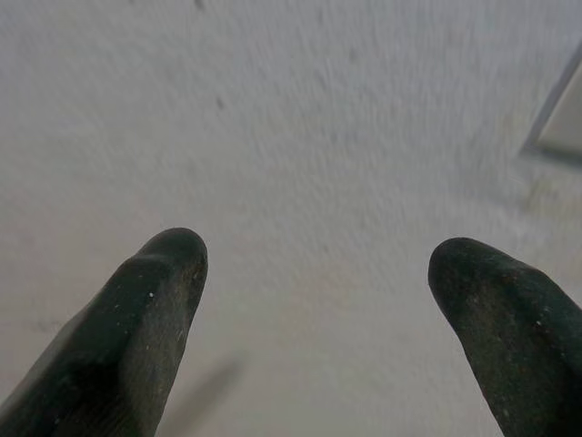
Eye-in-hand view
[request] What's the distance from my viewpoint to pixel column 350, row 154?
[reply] 140 mm
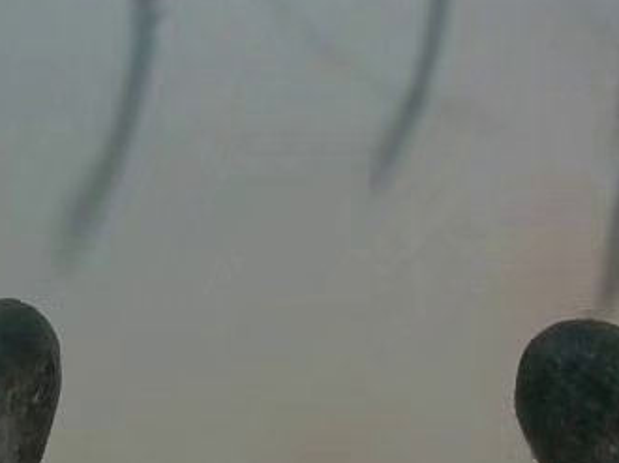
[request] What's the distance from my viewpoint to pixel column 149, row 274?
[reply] 165 mm
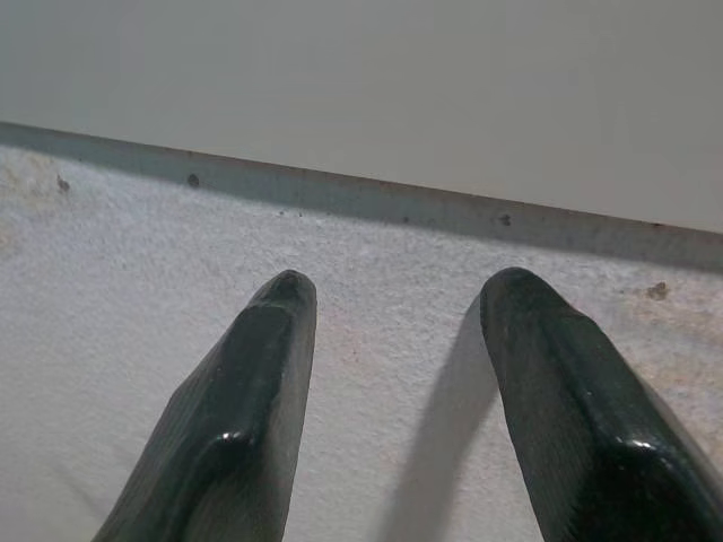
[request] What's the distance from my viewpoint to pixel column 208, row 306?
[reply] 138 mm
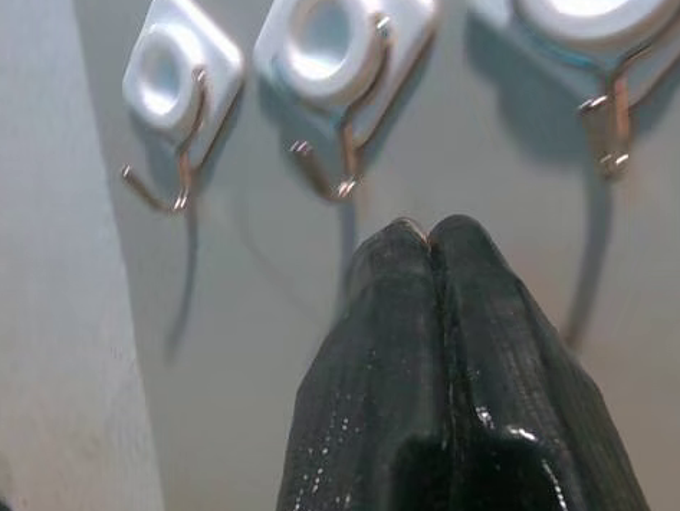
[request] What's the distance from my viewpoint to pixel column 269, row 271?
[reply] 166 mm
